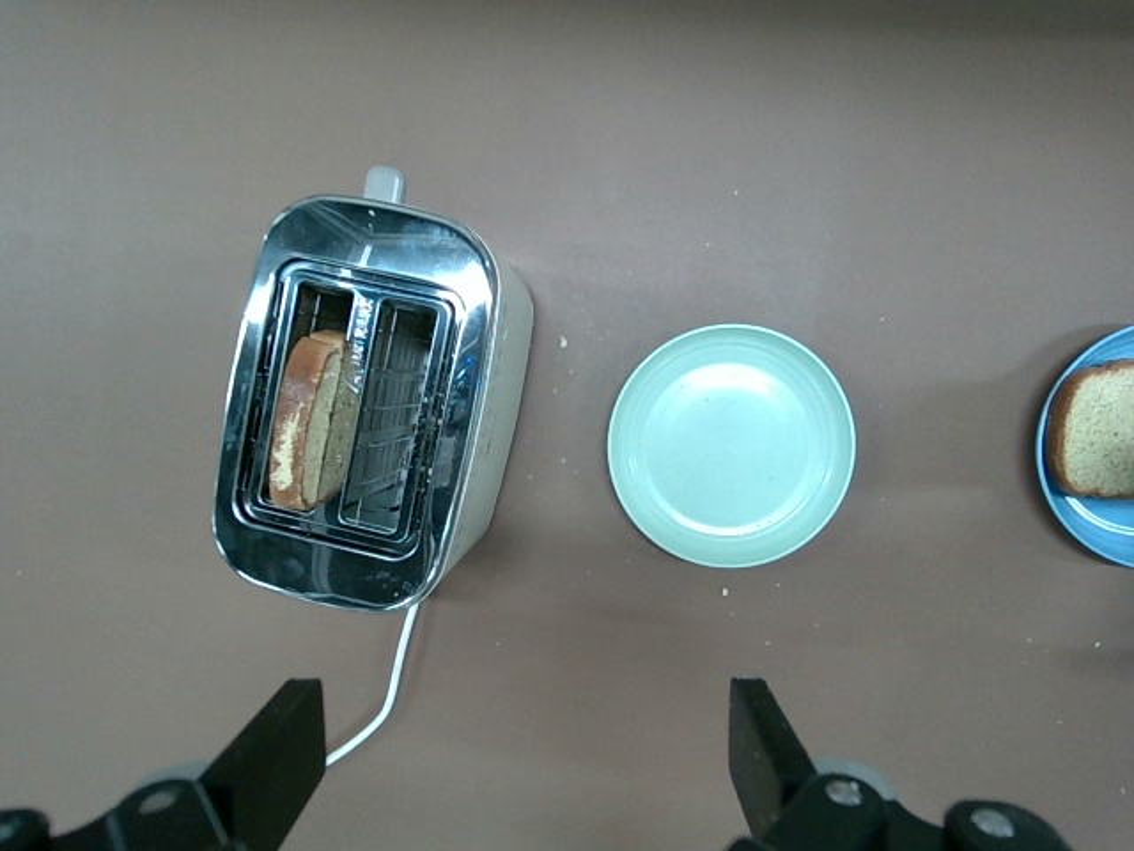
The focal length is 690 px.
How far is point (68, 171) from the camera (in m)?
0.602
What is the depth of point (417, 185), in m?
0.581
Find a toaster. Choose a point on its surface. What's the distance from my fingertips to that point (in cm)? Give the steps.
Where the fingertips would meet: at (529, 692), depth ≈ 16.4 cm
Toaster: at (364, 426), depth ≈ 43.3 cm
Forward = object depth − fingertip depth = 43.3 − 16.4 = 26.9 cm
Right of the fingertips ≈ -12.2 cm
Down from the fingertips ≈ -6.6 cm
Distance = √(forward² + right² + down²) = √(26.9² + (-12.2)² + (-6.6)²) = 30.3 cm
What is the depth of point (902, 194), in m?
0.555
